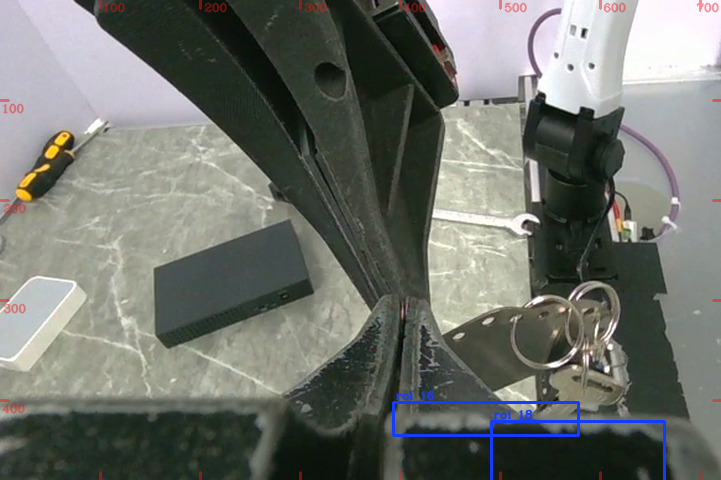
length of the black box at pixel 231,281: 16.1 cm
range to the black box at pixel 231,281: 56.0 cm
